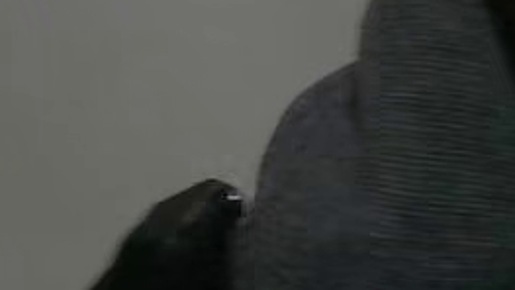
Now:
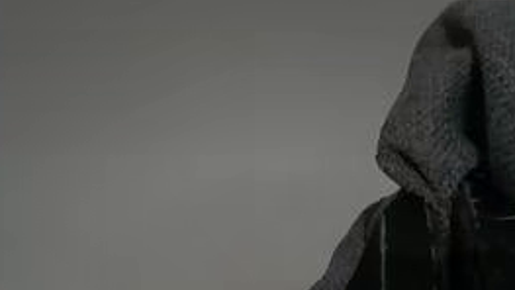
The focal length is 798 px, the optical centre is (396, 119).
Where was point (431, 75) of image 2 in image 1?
moved
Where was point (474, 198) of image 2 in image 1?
on the gripper
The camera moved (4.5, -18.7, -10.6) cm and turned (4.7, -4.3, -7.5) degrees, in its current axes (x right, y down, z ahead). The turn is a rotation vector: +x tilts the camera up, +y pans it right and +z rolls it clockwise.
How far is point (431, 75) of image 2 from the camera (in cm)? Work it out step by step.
Match in image 1: it moved, so can't triangulate
Estimated depth: about 11.5 cm
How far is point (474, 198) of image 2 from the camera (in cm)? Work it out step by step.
Match in image 1: it moves with the camera, so can't triangulate
Estimated depth: about 9.9 cm
